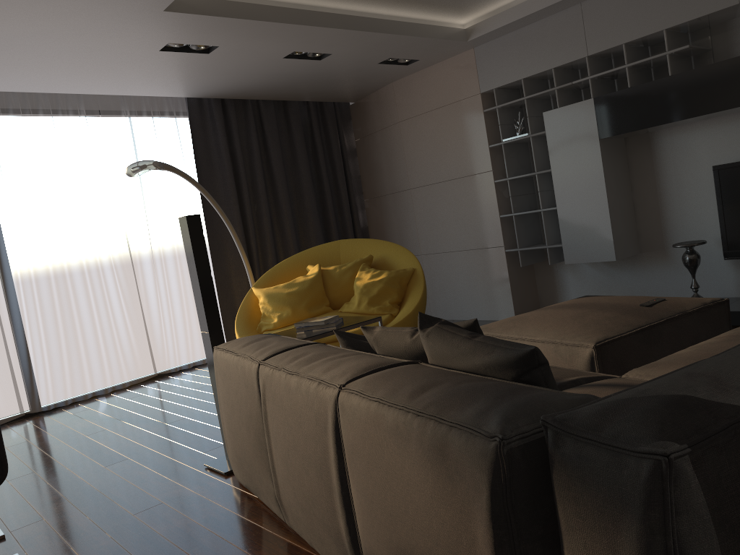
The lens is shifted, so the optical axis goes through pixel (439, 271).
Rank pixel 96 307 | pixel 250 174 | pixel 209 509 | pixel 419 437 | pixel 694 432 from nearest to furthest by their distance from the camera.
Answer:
1. pixel 694 432
2. pixel 419 437
3. pixel 209 509
4. pixel 96 307
5. pixel 250 174

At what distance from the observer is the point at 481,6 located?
5154mm

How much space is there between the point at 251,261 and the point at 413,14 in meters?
2.90

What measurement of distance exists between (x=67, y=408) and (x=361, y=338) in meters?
4.12

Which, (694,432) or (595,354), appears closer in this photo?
(694,432)

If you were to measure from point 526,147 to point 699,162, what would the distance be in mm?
1606

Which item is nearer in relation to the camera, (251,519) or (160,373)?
(251,519)

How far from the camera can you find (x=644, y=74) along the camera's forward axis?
15.9 ft

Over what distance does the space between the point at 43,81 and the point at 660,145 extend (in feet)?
15.3

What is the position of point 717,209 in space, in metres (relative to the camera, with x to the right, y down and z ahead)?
(2.08, -0.47, 4.77)

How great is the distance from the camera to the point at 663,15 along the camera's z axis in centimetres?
442

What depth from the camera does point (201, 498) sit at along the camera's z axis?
9.29 feet

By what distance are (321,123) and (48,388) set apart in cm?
375

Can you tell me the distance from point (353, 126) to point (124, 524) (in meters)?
5.45

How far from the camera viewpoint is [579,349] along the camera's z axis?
298 cm

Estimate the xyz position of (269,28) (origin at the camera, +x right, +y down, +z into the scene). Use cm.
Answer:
(-115, -164, 429)

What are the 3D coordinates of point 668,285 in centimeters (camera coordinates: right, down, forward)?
(185, 12, 516)

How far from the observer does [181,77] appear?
512 centimetres

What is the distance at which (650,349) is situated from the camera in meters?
3.05

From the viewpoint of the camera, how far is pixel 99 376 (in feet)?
18.1

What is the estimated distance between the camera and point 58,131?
5.46 metres

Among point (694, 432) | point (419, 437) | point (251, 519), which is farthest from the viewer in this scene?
point (251, 519)

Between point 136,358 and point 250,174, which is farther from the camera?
point 250,174
